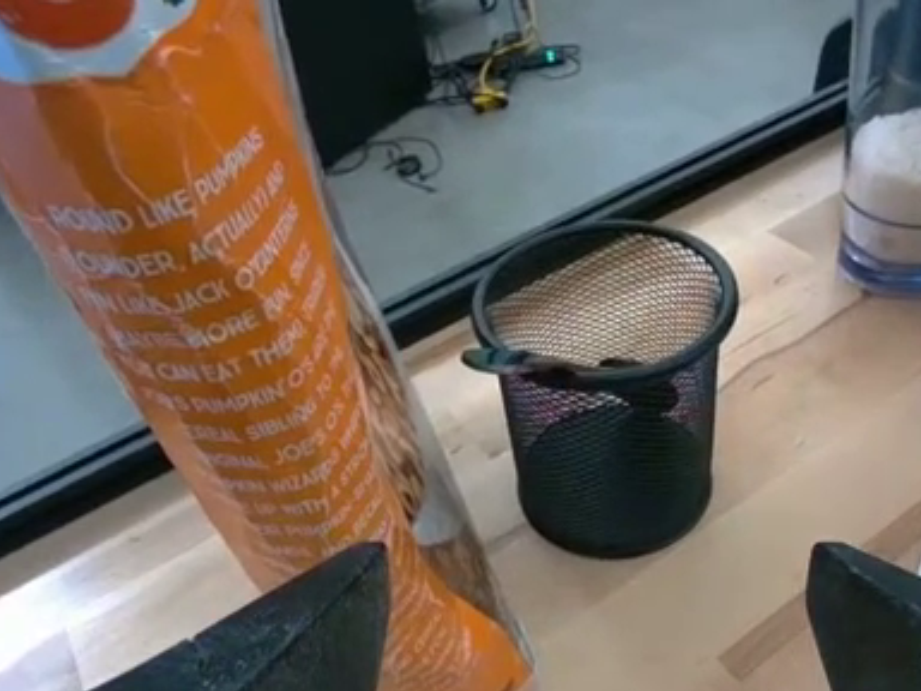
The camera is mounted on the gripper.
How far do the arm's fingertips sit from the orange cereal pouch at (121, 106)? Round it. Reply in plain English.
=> The distance from the fingertips to the orange cereal pouch at (121, 106) is 8 centimeters.
